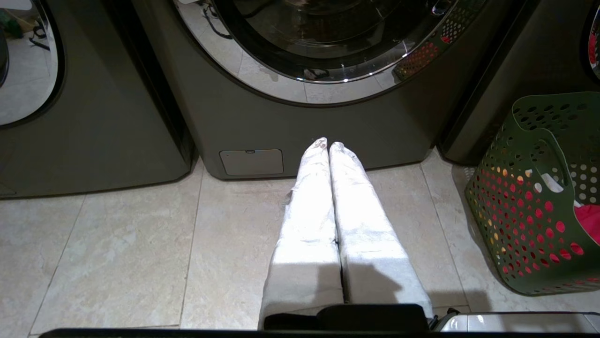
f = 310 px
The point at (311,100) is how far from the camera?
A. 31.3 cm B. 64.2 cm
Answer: B
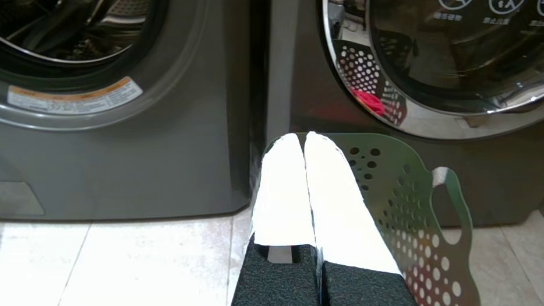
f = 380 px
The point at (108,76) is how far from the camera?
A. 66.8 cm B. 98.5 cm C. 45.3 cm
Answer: A
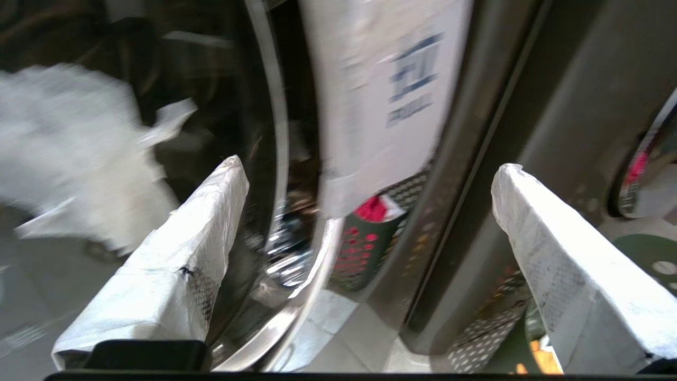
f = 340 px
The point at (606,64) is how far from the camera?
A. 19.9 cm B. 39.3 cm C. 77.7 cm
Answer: A
